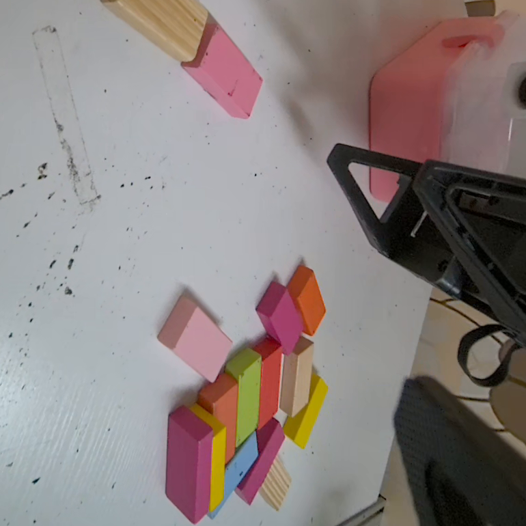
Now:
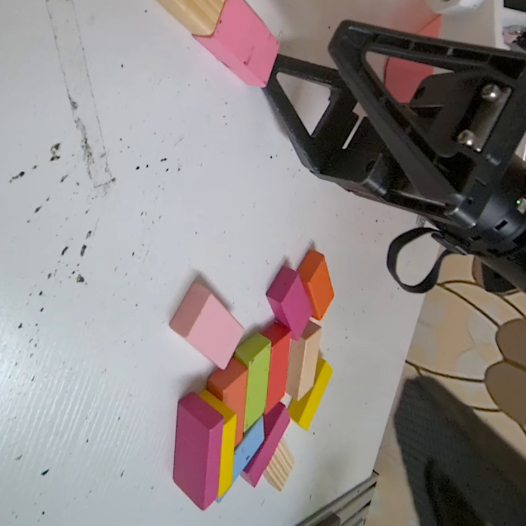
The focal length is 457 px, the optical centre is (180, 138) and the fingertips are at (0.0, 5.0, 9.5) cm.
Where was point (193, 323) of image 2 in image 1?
[180, 336]
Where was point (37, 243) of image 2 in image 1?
[26, 256]
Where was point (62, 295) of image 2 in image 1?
[51, 306]
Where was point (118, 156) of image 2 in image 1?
[103, 175]
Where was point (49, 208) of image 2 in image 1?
[37, 223]
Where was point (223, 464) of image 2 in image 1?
[214, 477]
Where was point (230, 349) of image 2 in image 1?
[220, 363]
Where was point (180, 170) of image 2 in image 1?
[164, 187]
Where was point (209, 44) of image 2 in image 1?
[191, 71]
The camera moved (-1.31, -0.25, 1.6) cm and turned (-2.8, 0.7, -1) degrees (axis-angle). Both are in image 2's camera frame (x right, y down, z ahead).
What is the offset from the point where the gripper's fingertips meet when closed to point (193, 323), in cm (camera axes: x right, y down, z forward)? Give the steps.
Match in image 1: (180, 336)
Lens distortion: small
Without the rotation = (180, 336) rotated by (2.8, -0.7, 1) degrees = (171, 310)
Parallax in x = 171 - 193 = -22 px
Pixels from centre = 171 - 180 = -9 px
Depth = (focal length * move right - pixels from centre * move ahead) / parallax = (457 * (-1.31) - (-9) * 1.6) / (-22) = (-598.67 - (-14.4)) / (-22) = -584.27 / (-22) = 26.6 cm
Right of the camera ~ 0.7 cm
Down from the camera ~ 10.1 cm
From the fingertips = (right, down, depth) - fingertips = (0.7, 10.1, 26.6) - (0.0, 5.0, 9.5) = (0.7, 5.1, 17.1) cm
Between the fingers? no
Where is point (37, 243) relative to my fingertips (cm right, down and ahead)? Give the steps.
Match in image 1: (26, 256)
Lens distortion: small
Without the rotation = (26, 256) rotated by (2.8, -0.7, 1) degrees = (20, 230)
Parallax in x = 20 - 37 = -17 px
Pixels from centre = 20 - 180 = -160 px
Depth = (focal length * move right - pixels from centre * move ahead) / parallax = (457 * (-1.31) - (-160) * 1.6) / (-17) = (-598.67 - (-256)) / (-17) = -342.67 / (-17) = 20.2 cm
Right of the camera ~ -6.3 cm
Down from the camera ~ 4.3 cm
From the fingertips = (right, down, depth) - fingertips = (-6.3, 4.3, 20.2) - (0.0, 5.0, 9.5) = (-6.3, -0.7, 10.7) cm
Between the fingers? no
